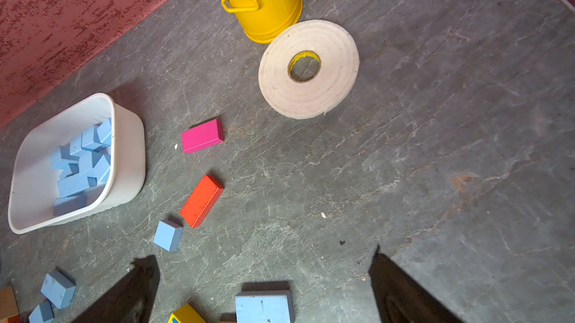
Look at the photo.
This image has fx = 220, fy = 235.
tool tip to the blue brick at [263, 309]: 167 millimeters.
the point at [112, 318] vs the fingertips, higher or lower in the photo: Lower.
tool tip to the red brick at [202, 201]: 201 millimeters.
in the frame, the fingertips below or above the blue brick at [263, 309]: Above.
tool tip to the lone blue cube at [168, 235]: 238 millimeters.
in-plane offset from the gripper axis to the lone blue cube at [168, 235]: 126 millimeters left; 139 millimeters down.
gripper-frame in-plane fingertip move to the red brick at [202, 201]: 78 millimeters left; 96 millimeters down.
